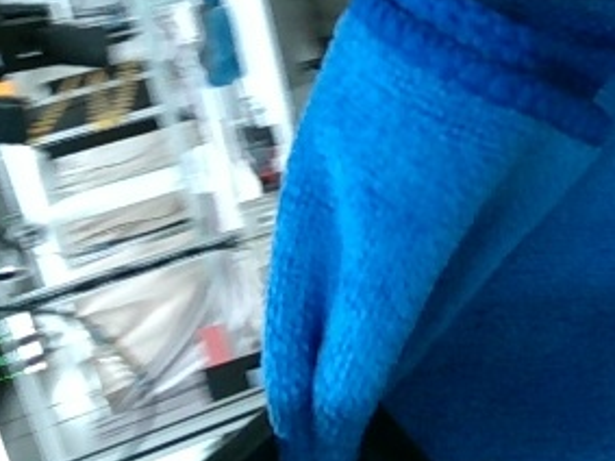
est. distance the spot at <574, 244> to the towel seen at <529, 294> = 1.4 centimetres
the spot at <524, 7> camera distance = 15.0 centimetres
far object the spot at <237, 446> vs the towel seen at <529, 294> = the towel seen at <529, 294>
